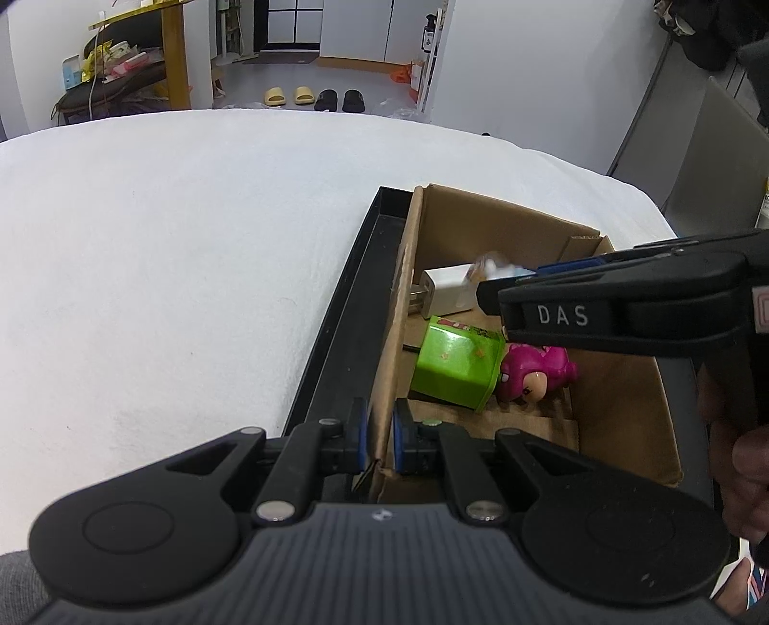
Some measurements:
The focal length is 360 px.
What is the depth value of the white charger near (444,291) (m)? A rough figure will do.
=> Somewhere near 0.22 meters.
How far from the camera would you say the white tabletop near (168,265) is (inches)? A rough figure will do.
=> Maybe 10 inches.
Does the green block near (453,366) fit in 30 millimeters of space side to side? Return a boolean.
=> False
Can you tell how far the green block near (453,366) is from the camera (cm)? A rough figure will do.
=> That's 18 centimeters.
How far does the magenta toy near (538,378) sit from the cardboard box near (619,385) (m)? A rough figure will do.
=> That's roughly 0.05 meters.
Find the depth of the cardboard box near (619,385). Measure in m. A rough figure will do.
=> Roughly 0.17 meters.
